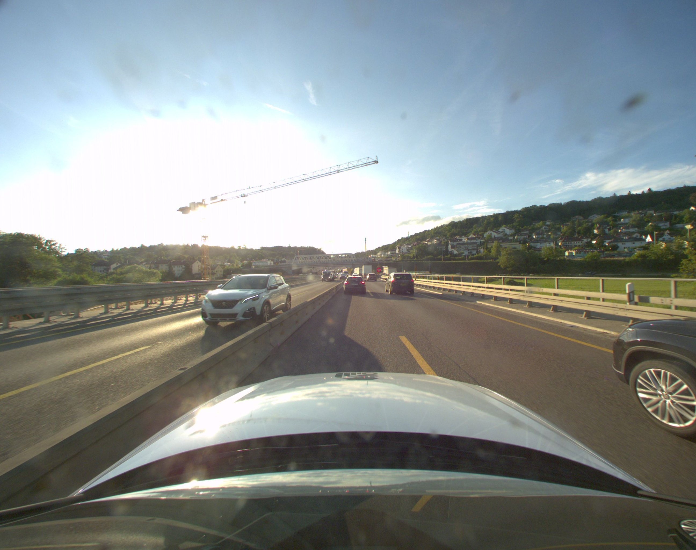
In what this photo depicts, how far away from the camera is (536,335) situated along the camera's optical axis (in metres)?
6.26

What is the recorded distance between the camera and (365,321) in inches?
335

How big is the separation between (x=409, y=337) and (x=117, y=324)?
9392 millimetres

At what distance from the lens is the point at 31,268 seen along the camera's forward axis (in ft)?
198

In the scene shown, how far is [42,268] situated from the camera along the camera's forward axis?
199ft

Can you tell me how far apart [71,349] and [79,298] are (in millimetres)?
5480

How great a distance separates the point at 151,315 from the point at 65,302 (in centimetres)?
241

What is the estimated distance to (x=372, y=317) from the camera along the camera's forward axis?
29.7 ft

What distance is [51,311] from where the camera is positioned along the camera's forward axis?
27.8 ft

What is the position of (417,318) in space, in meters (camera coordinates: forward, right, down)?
(8.83, 2.18, 1.50)

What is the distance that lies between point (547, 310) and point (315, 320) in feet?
27.5

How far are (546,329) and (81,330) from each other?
1301 centimetres

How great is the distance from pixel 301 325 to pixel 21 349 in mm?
6050

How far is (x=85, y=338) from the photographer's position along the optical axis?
6.61 metres

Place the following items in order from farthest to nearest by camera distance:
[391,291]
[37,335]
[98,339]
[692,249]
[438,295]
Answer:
[692,249] > [391,291] > [438,295] > [37,335] > [98,339]

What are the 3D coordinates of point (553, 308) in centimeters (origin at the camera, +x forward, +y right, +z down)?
(940, 722, 125)

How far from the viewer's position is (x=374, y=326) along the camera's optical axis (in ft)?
25.0

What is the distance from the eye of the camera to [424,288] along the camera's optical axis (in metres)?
25.2

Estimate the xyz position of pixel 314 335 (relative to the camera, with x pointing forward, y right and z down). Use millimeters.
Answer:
(6694, -978, 1571)

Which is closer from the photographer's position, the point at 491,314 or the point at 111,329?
the point at 111,329

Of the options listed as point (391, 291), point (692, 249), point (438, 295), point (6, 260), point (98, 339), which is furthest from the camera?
point (6, 260)

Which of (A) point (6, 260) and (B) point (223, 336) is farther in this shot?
(A) point (6, 260)

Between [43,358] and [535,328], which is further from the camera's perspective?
[535,328]
